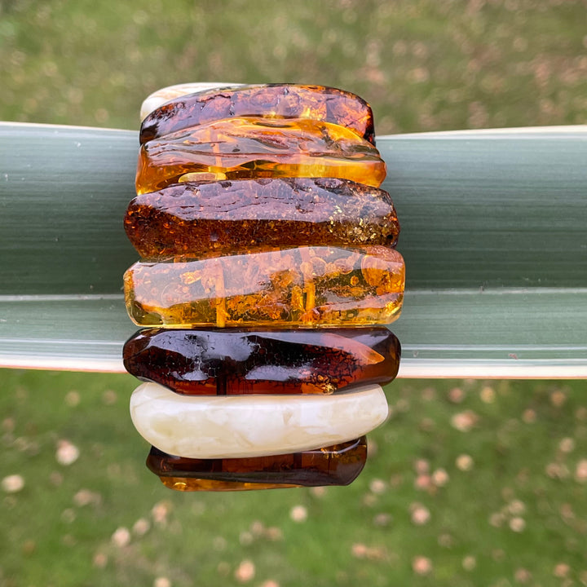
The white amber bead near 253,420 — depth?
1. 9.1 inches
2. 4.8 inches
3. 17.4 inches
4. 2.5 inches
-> 2.
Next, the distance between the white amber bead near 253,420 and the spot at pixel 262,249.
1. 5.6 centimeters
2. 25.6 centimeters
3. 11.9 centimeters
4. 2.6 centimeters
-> 4.
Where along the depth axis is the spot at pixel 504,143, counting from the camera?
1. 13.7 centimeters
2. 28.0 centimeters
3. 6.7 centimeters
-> 1.
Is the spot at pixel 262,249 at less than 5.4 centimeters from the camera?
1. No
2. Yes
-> 1.
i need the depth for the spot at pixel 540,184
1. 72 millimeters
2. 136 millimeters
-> 2.
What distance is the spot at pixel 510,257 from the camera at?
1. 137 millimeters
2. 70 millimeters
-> 1.
